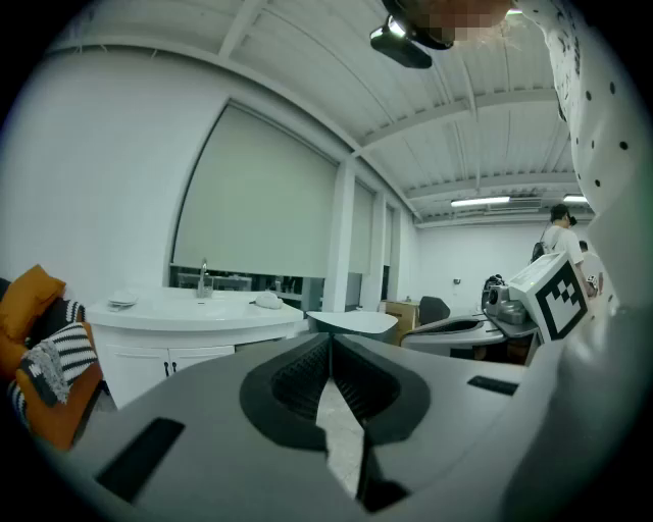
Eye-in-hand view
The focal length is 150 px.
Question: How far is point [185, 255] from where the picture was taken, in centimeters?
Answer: 84.6 centimeters

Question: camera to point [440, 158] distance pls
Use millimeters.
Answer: 1888 millimeters

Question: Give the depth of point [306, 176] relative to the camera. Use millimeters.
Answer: 1461 millimeters

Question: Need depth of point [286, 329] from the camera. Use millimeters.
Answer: 761 millimeters

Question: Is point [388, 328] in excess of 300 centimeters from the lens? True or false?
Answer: false

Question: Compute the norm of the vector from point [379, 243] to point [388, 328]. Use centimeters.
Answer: 155.0 centimeters

